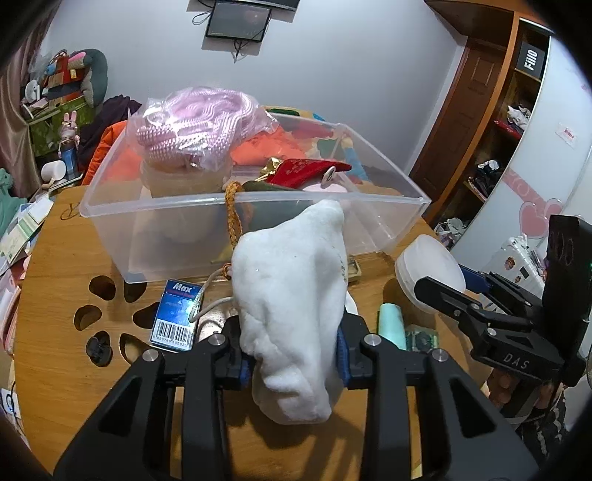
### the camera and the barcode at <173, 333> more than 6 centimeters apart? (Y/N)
Y.

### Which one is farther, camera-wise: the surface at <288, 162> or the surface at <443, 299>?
surface at <288, 162>

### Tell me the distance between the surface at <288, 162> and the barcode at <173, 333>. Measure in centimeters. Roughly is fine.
19

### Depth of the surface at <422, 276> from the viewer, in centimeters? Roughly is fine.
15

